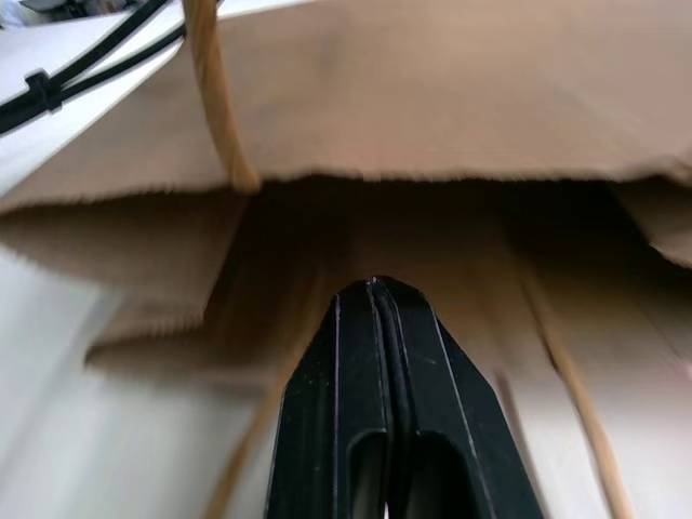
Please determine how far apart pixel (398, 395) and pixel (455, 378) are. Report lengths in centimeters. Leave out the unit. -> 0.9
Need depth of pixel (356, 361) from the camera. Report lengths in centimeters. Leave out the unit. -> 6.4
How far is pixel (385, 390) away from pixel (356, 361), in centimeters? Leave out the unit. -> 0.6
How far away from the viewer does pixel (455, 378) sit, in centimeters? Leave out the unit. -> 6.1
